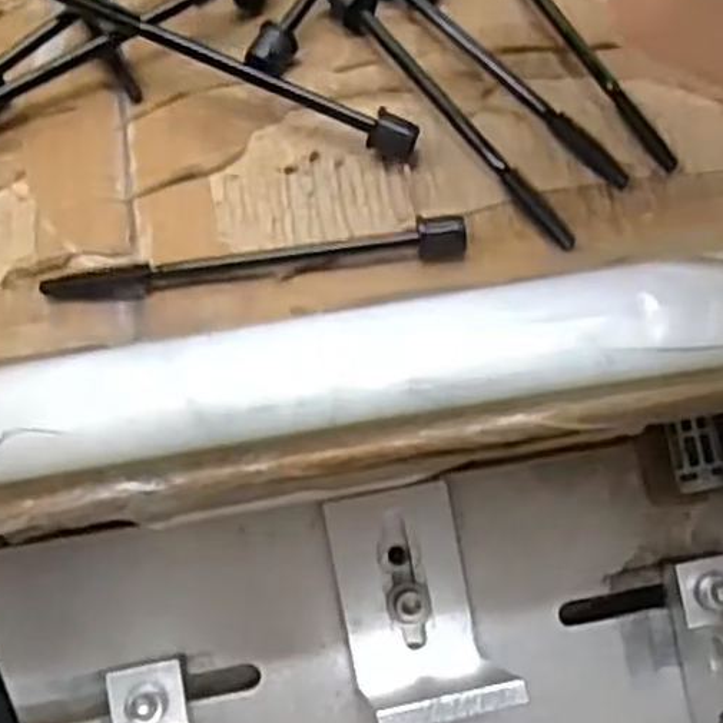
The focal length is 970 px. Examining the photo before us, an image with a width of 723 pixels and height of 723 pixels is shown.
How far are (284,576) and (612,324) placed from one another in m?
0.129

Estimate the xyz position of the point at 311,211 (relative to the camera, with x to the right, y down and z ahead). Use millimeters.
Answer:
(-12, -38, 249)

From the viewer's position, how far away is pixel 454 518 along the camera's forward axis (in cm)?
29.2

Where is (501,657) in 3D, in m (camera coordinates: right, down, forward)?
(0.042, 0.090, 0.288)

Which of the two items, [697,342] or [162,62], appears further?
[162,62]

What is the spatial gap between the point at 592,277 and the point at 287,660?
145mm

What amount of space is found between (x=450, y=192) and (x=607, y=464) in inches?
4.22

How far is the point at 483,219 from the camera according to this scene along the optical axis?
0.801ft

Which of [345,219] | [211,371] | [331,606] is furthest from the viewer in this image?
[331,606]

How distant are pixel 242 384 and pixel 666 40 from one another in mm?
109

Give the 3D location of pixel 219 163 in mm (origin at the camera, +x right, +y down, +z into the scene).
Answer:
(-36, -50, 255)

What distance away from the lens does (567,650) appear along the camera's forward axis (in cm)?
29.0

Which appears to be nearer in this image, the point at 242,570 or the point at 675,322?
the point at 675,322

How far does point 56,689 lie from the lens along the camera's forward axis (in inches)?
10.80

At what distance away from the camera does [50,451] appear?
20.6 cm

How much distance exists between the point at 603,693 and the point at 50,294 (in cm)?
19.5

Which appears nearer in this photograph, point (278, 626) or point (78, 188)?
point (78, 188)

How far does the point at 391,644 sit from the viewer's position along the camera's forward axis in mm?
280

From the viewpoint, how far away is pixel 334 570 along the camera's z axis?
0.932 ft

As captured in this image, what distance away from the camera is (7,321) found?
234mm

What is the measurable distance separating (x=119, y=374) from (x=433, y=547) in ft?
0.385

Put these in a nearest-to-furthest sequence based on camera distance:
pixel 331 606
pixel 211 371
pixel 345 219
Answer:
pixel 211 371, pixel 345 219, pixel 331 606

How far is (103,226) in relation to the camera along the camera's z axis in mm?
247
